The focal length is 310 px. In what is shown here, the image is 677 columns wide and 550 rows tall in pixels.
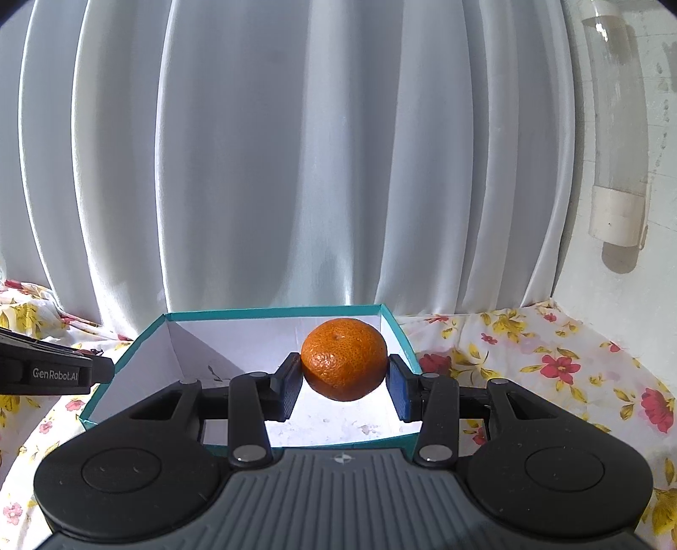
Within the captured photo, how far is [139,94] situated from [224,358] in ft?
1.341

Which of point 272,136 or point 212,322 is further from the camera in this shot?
point 272,136

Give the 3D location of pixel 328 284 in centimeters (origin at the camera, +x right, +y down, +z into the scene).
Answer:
(-2.2, 0.0, 50.2)

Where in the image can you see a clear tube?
(615, 139)

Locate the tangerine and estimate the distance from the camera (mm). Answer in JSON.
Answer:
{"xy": [345, 358], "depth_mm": 120}

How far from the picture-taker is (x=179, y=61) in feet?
1.006

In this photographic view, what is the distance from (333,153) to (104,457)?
1.413ft

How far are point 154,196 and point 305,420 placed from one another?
0.380 meters

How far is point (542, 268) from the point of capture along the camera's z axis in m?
0.537

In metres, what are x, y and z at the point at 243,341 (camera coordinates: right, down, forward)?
(-0.126, 0.071, 0.383)

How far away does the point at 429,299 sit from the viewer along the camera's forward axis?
0.541 meters

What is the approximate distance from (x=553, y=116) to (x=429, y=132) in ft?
0.883

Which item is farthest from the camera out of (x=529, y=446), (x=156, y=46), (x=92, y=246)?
(x=92, y=246)

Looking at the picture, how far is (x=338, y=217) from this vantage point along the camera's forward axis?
454mm

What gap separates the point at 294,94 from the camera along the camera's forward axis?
381 millimetres

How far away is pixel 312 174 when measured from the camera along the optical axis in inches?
16.89

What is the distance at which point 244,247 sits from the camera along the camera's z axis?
1.505 feet

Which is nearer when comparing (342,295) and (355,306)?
(355,306)

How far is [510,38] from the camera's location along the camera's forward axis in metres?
0.333
